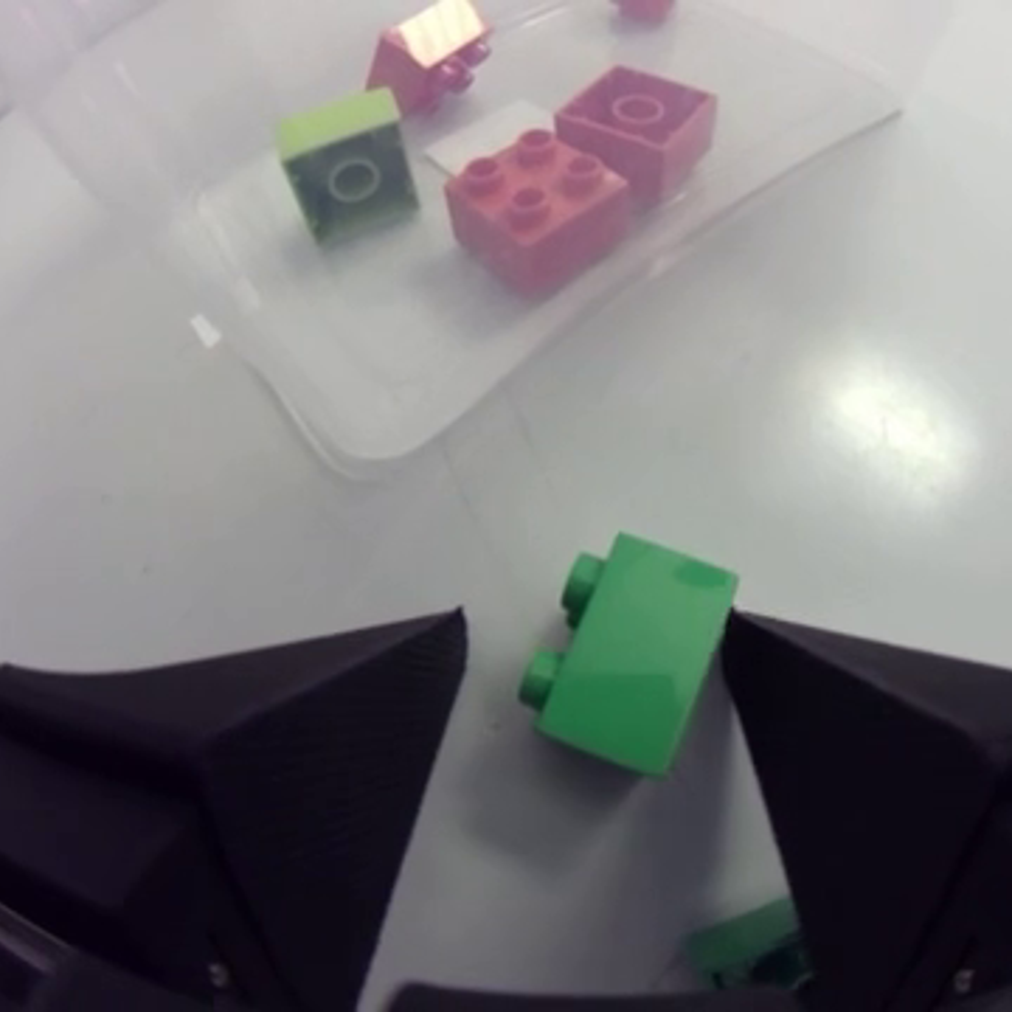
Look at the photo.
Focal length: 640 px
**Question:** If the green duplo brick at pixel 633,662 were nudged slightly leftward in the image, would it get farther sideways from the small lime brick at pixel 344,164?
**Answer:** No

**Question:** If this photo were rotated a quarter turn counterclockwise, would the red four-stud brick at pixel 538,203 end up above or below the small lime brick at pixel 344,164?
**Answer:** Above

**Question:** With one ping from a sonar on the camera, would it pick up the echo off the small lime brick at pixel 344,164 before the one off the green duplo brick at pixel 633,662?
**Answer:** No

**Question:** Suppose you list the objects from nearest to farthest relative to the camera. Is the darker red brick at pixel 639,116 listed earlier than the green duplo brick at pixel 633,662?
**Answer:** No

